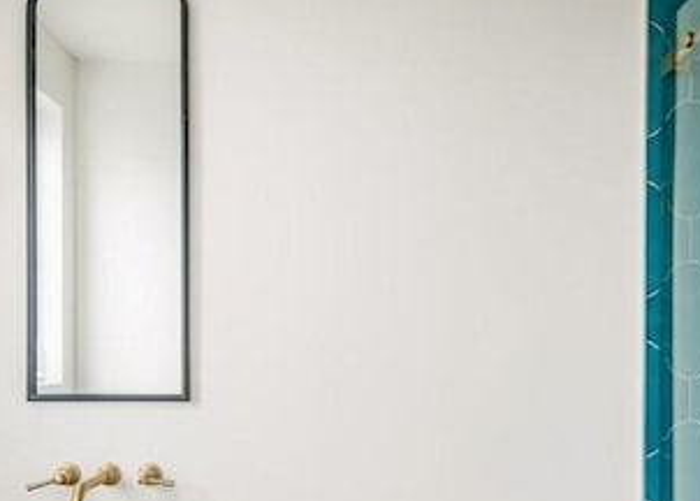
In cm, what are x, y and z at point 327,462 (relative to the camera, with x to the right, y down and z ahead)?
(-5, 43, 166)

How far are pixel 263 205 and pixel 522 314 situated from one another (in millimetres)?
572

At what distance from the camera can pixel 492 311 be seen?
1.69 m

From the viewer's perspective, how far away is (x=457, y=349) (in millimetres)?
1684

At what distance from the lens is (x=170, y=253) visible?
171 cm

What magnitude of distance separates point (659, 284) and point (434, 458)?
22.4 inches

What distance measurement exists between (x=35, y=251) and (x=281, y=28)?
0.67 metres

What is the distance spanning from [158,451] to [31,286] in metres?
0.42

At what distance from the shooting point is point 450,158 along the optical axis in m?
1.73

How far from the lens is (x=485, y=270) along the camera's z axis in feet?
5.59

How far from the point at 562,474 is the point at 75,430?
3.27 ft

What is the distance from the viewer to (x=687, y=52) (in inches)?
65.6

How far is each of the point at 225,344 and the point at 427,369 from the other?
0.41m

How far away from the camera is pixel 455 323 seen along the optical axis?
5.55ft

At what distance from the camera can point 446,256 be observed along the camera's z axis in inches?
67.2

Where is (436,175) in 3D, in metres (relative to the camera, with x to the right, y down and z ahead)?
(0.18, -0.15, 1.73)

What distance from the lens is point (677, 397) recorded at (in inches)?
63.6

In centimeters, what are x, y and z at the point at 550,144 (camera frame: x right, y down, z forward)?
(41, -21, 173)
